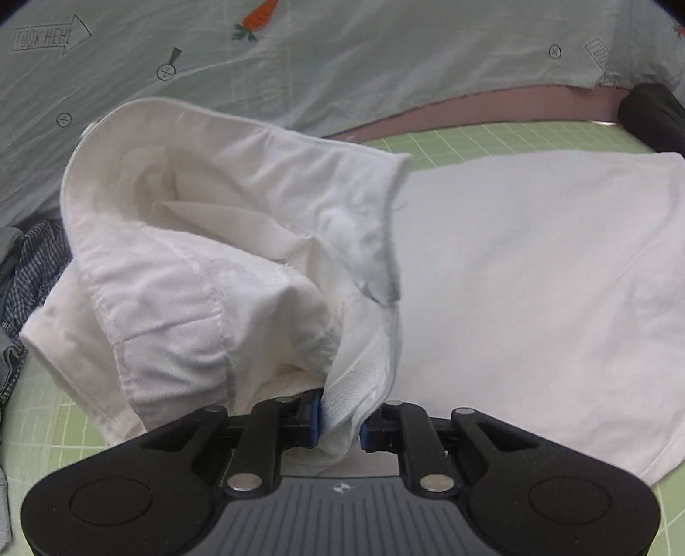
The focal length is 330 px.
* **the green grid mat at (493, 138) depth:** 14.9 inches
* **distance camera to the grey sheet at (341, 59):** 14.0 inches
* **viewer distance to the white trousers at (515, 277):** 8.7 inches
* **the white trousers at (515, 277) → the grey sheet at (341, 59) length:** 13.4 inches
